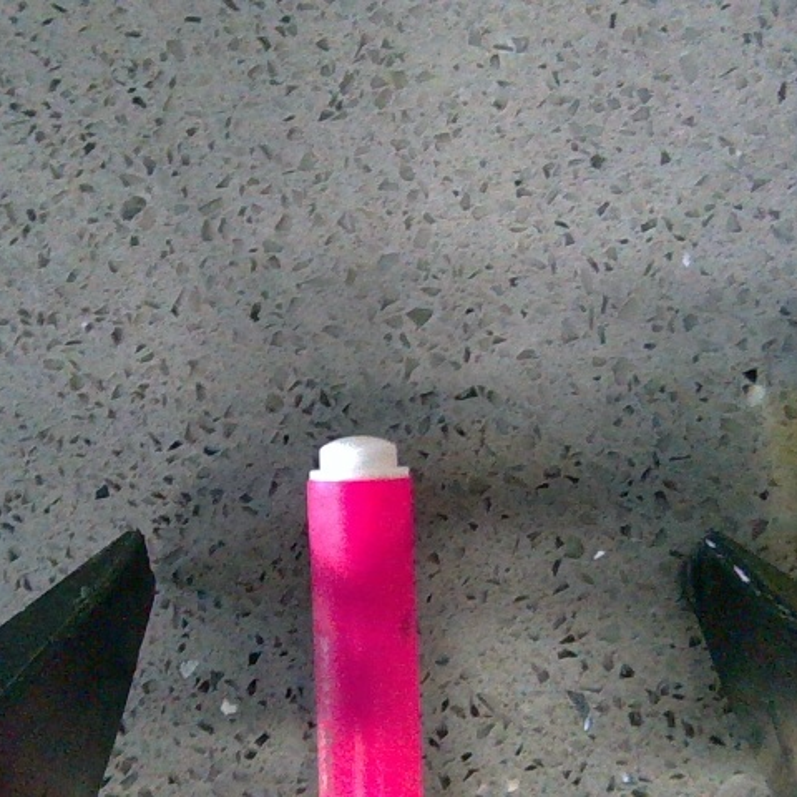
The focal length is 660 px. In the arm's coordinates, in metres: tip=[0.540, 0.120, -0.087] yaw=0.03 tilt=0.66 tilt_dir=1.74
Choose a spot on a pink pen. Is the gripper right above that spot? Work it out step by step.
Pink pen: pixel (361, 507)
Going straight down, the gripper lands at: (408, 554)
Gap right in the picture ~ -0.007 m
Gap up in the picture ~ 0.007 m
Picture right, in the arm's axes = (cos(yaw), sin(yaw)) = (cos(0.03), sin(0.03)) = (1.000, 0.030)
Picture up, in the arm's axes = (-sin(yaw), cos(yaw)) = (-0.030, 1.000)
Move = gap right * picture right + gap up * picture up = -0.007 * (1.000, 0.030) + 0.007 * (-0.030, 1.000) = (-0.007, 0.007) m
Goal = tip + move = (0.540, 0.120) + (-0.007, 0.007) = (0.533, 0.127) m
Distance to move = sqrt((-0.007)**2 + 0.007**2) = 0.010 m
Lined up (within 0.02 m)? 0.010 < 0.02, so yes
